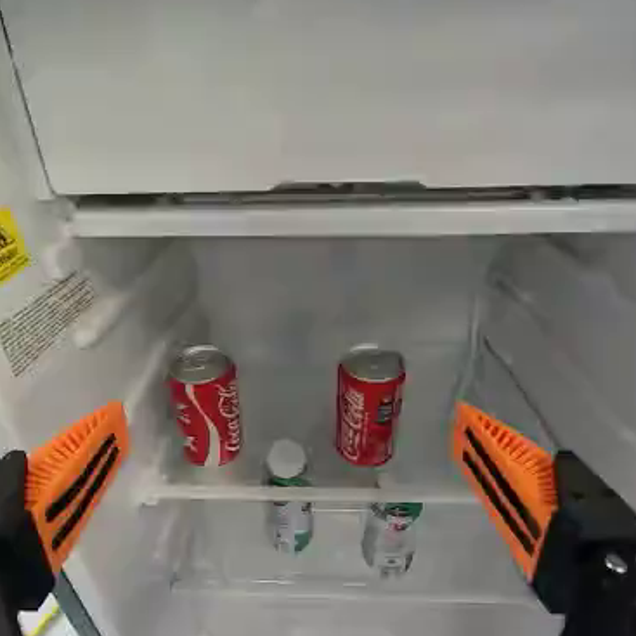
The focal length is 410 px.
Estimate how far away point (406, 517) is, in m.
0.42
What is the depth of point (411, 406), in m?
0.64
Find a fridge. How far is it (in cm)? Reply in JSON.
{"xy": [283, 130], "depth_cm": 21.2}
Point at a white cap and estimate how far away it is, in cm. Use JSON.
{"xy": [286, 460], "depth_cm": 43.5}
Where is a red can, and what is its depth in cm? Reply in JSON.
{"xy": [201, 373], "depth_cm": 34.6}
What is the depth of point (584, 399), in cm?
36.3
